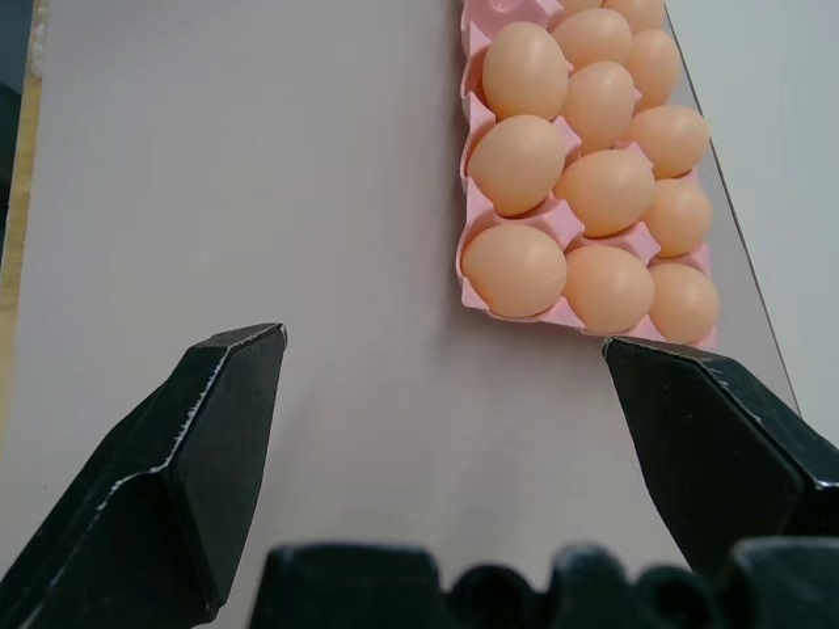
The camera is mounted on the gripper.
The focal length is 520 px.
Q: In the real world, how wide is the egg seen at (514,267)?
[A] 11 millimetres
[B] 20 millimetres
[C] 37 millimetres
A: C
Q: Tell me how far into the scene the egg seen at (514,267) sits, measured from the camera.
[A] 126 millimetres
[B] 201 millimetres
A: B
